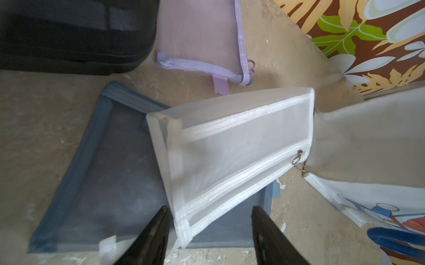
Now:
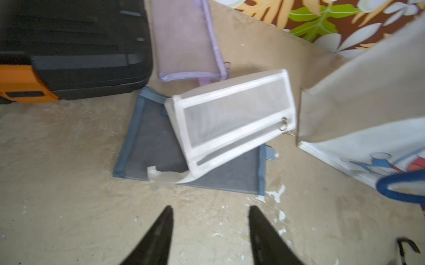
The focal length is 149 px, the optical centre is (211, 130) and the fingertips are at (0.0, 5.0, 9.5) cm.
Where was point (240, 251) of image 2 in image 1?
out of view
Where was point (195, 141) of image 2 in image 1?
[192, 191]
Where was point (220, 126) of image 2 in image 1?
[229, 164]
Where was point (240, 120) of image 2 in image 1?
[254, 154]
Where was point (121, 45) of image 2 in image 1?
out of view
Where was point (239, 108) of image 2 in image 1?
[257, 136]
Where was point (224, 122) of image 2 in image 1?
[234, 158]
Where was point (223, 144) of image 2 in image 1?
[228, 189]
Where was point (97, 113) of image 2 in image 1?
[34, 103]
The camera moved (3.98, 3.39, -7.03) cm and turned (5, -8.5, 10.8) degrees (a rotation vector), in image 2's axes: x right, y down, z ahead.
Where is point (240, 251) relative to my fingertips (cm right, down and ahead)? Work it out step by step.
Match in image 1: out of view, so can't triangulate
Depth by eye ≈ 20.8 cm
Right of the camera ≈ 4.0 cm
Down from the camera ≈ 15.8 cm
Offset = (right, down, depth) − fingertips = (4.0, 15.8, 20.8) − (0.0, 5.0, 9.5) = (4.0, 10.8, 11.3) cm
Would closing now pinch that exact spot? no
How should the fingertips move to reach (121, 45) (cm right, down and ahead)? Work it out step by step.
Match in image 1: out of view, so can't triangulate
Depth by eye ≈ 15.4 cm
Right of the camera ≈ -9.4 cm
Down from the camera ≈ -8.3 cm
Offset = (right, down, depth) − fingertips = (-9.4, -8.3, 15.4) − (0.0, 5.0, 9.5) = (-9.4, -13.3, 5.9) cm
Would closing now pinch that exact spot? no
